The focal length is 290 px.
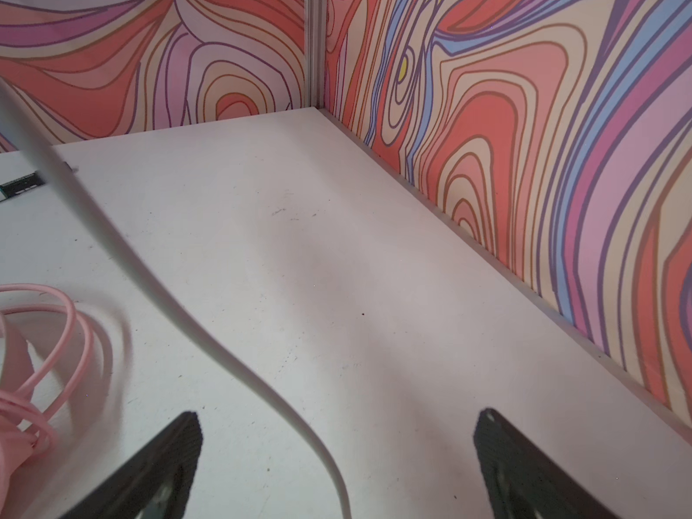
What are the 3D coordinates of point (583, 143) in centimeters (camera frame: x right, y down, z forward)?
(23.9, -11.0, 30.3)

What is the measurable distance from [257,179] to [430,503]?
42.5 cm

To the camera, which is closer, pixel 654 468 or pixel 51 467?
pixel 51 467

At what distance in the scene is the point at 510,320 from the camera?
0.33 m

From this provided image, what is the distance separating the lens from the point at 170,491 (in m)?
0.07

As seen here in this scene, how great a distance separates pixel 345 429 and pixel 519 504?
178 millimetres

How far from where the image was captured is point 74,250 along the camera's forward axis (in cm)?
33.3

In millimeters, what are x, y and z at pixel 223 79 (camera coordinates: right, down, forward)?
(-257, -351, 606)

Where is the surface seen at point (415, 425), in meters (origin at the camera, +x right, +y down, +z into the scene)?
(0.057, 0.129, 0.245)

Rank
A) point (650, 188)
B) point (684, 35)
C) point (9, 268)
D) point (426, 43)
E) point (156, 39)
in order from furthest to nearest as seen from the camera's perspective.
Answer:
1. point (156, 39)
2. point (426, 43)
3. point (9, 268)
4. point (650, 188)
5. point (684, 35)

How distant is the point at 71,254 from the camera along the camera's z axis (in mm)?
330

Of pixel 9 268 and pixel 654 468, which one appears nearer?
pixel 654 468

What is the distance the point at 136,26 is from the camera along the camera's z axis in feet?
1.62

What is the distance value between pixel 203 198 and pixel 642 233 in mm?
504

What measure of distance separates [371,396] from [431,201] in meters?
0.33

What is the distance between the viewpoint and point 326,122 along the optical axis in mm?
622

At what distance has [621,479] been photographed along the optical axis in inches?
9.28

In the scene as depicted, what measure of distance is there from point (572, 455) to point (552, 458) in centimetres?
1.8

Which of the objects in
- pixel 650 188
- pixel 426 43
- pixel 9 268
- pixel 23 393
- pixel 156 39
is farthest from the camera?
pixel 156 39

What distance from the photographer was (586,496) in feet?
0.21

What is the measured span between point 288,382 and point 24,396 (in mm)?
175

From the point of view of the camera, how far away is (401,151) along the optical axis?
52.8 cm

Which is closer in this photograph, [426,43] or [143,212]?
[143,212]
